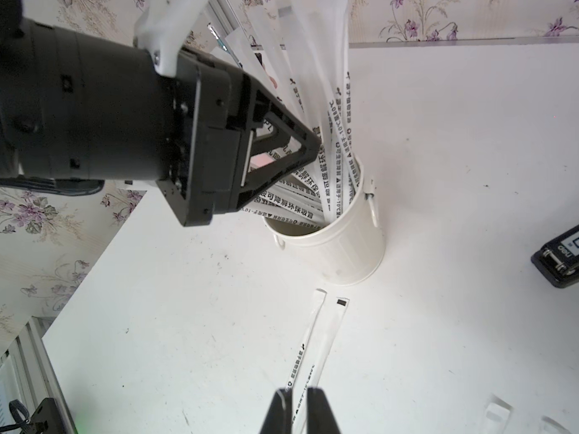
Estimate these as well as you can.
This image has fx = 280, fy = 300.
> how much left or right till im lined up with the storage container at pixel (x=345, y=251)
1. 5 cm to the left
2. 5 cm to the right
2. 5 cm to the right
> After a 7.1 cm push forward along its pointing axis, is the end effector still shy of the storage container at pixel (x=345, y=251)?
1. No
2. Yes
2. Yes
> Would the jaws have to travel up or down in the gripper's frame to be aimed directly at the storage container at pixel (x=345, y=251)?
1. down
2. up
1. down
